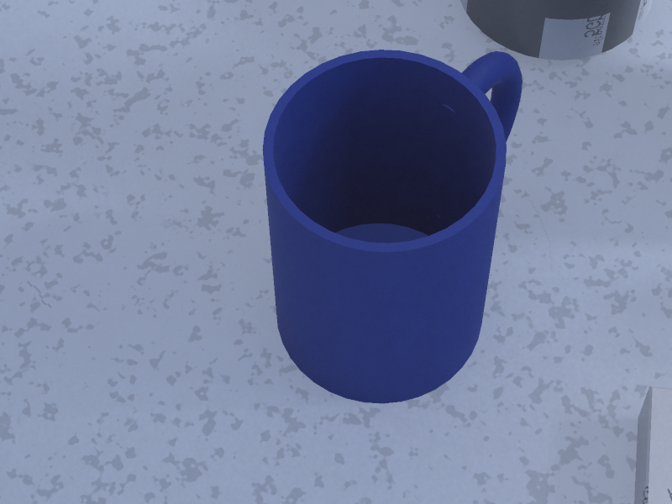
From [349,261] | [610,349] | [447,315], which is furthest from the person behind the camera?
[610,349]

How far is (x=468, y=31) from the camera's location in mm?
624

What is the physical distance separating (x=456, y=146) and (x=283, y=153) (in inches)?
2.25

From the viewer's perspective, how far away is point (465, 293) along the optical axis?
19.70 inches

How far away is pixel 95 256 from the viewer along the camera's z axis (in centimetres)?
57.4

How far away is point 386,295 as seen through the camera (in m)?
0.479

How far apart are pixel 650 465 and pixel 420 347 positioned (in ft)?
0.265

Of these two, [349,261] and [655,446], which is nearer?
[349,261]

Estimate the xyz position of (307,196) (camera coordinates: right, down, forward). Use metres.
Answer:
(-0.009, -0.018, 0.540)

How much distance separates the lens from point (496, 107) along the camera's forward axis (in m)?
0.542

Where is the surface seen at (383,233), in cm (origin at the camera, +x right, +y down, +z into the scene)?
(1.7, -0.6, 57.3)

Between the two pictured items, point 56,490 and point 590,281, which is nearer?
point 56,490

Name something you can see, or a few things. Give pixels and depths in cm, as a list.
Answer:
- mug (386, 184): 55.3 cm

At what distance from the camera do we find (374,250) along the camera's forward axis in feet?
1.500

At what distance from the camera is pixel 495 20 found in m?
0.604

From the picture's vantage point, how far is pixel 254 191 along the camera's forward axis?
0.587 meters

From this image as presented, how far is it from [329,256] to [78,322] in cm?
13.0
